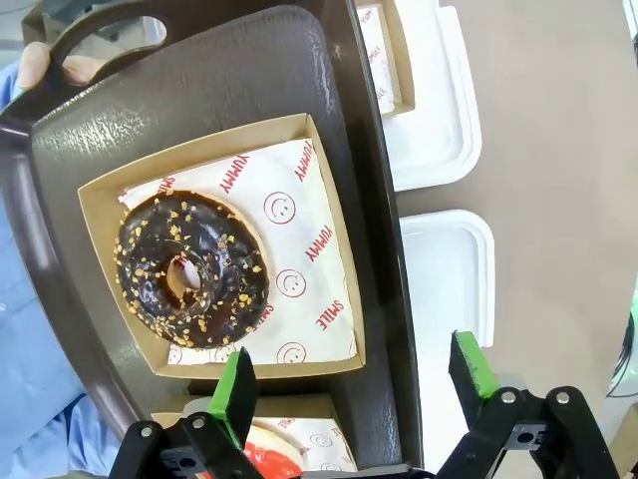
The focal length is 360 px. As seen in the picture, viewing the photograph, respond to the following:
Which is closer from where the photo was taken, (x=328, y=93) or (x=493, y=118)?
(x=328, y=93)

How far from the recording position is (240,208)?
0.530 ft

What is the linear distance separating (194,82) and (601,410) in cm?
74.6

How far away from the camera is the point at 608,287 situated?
14.94 inches

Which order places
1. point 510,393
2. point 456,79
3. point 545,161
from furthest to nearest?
point 545,161
point 456,79
point 510,393

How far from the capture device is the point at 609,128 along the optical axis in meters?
0.31

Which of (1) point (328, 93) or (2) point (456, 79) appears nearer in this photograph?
(1) point (328, 93)

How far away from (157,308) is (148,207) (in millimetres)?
51

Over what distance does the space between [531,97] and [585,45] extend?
10.9cm

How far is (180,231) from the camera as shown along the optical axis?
0.517ft

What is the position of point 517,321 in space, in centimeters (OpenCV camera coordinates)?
(26.1, 10.1, 41.5)

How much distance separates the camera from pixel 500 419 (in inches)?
3.21

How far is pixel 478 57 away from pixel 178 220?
0.34m

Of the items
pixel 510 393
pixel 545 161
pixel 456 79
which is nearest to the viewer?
pixel 510 393

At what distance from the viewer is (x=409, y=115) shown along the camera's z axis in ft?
1.12

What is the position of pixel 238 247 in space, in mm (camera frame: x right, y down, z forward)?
(-35, 2, 159)

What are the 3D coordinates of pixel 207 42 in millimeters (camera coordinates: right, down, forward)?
(-56, -103, 159)

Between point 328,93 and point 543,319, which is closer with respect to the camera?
point 328,93

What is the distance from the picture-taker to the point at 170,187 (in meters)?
0.16

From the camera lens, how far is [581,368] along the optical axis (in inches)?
16.82

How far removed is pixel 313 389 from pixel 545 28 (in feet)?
1.41

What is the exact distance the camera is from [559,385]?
45.7cm

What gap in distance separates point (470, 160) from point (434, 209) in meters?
0.07
